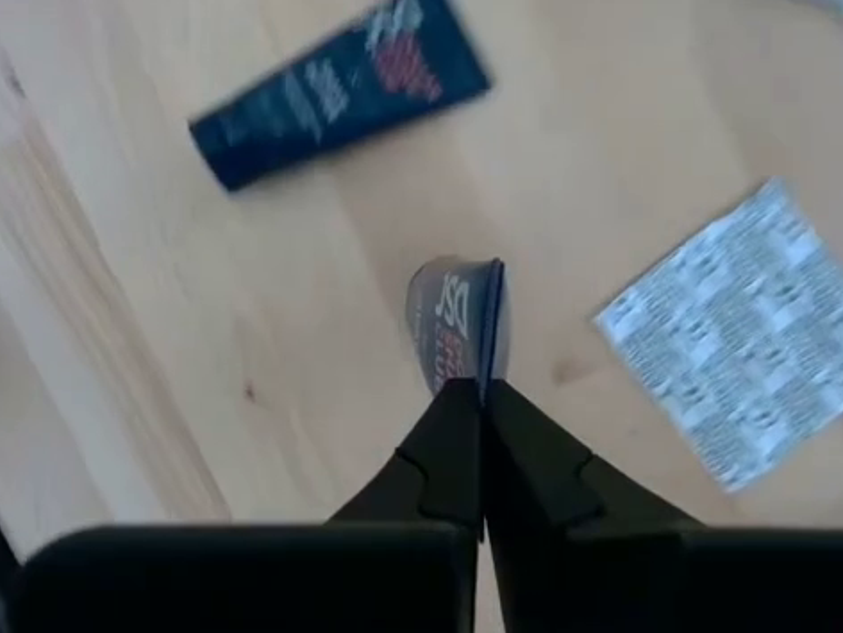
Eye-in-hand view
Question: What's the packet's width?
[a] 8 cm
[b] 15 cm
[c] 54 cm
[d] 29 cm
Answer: [a] 8 cm

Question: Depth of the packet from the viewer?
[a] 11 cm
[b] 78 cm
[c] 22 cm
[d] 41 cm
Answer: [c] 22 cm

